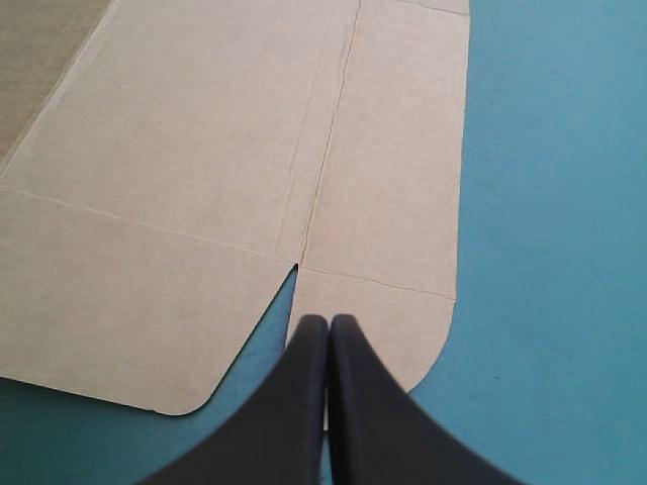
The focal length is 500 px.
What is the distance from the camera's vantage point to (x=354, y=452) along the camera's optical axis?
67 mm

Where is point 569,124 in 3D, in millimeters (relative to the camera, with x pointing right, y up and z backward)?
(195, 74, -396)

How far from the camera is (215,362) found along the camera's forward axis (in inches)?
10.75

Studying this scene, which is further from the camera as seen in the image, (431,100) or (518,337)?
(431,100)

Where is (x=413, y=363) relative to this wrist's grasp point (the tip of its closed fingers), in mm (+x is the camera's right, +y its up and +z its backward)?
(51, -50, -164)

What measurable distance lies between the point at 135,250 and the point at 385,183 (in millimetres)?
168

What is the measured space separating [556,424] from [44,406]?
271mm

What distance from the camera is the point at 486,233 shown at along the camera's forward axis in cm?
33.6

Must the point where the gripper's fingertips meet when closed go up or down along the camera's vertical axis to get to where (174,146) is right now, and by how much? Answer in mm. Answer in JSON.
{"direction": "up", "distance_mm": 82}

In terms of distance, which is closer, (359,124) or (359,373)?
(359,373)

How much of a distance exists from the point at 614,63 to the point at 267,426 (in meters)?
0.482

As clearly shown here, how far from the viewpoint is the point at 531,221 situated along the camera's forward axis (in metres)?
0.345

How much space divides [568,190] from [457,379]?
0.556 feet

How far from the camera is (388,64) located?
0.407 meters

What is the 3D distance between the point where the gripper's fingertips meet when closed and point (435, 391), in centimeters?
18.1

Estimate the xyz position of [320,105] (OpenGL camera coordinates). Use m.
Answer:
(-0.001, 0.086, -0.376)

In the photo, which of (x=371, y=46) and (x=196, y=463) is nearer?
(x=196, y=463)

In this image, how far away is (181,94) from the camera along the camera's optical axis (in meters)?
0.364

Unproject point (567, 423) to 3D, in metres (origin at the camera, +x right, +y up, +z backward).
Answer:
(0.136, -0.114, -0.280)

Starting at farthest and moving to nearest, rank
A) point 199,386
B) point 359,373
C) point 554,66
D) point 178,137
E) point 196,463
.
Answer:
1. point 554,66
2. point 178,137
3. point 199,386
4. point 359,373
5. point 196,463

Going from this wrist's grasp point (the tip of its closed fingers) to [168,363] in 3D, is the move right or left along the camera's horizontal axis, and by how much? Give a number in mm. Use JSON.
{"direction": "left", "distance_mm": 84}

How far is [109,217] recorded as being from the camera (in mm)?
308

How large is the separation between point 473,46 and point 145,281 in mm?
327

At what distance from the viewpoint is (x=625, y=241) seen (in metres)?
0.346

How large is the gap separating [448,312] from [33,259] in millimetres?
245

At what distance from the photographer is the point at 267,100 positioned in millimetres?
371

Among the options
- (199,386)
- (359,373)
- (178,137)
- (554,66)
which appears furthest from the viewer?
(554,66)
